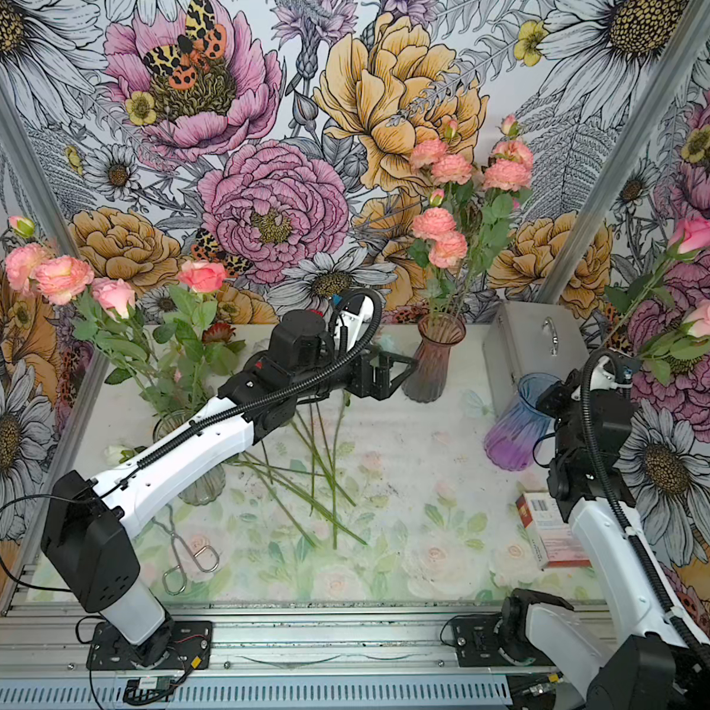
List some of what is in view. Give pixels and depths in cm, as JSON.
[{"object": "pink rose stem bunch", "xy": [103, 308], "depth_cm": 66.6}, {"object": "clear glass vase", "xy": [207, 490], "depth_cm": 90.2}, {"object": "dark pink glass vase", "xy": [437, 331], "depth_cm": 98.2}, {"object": "grey metal box", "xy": [516, 342], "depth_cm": 99.5}, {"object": "metal scissors", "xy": [174, 582], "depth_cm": 82.5}]
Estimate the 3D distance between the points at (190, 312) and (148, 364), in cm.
11.3
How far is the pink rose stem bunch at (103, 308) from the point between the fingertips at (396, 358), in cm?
45.0
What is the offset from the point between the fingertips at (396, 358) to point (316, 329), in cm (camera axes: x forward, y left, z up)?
-14.7, 13.1, 3.4
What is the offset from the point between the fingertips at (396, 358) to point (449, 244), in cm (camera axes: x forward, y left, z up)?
11.3, -12.0, 21.0
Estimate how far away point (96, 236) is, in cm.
105.1
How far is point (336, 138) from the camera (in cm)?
89.9
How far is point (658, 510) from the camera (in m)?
0.844
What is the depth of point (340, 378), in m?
0.634
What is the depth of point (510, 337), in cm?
101.2
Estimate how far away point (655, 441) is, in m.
0.849
